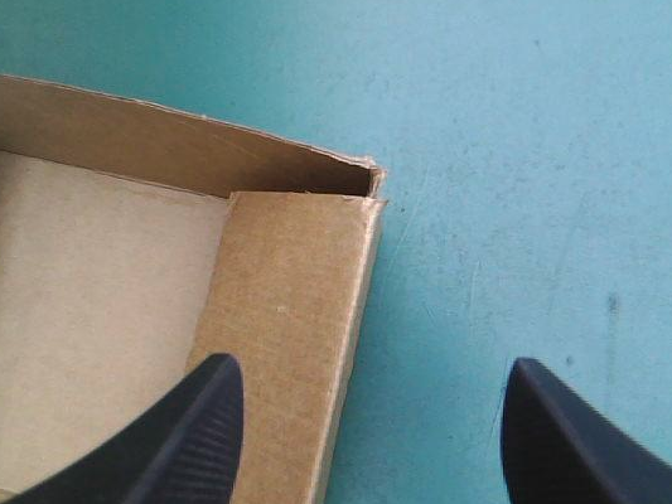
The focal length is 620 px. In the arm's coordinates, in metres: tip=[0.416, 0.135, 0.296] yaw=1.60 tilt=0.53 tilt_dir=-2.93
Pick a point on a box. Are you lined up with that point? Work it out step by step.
Box: pixel (144, 237)
Where the gripper would land: (407, 360)
Error right in the picture ≈ -0.143 m
Error up in the picture ≈ 0.063 m
Picture right, in the arm's axes = (cos(yaw), sin(yaw)) = (cos(1.60), sin(1.60)) = (-0.029, 1.000)
Picture up, in the arm's axes = (-sin(yaw), cos(yaw)) = (-1.000, -0.029)
Move = error right * picture right + error up * picture up = -0.143 * (-0.029, 1.000) + 0.063 * (-1.000, -0.029) = (-0.059, -0.145) m
Target = tip + move = (0.416, 0.135) + (-0.059, -0.145) = (0.357, -0.010) m
Length of the move = sqrt((-0.059)^2 + (-0.145)^2) = 0.157 m
Lined up (within 0.02 m)? 0.157 >= 0.02, so no
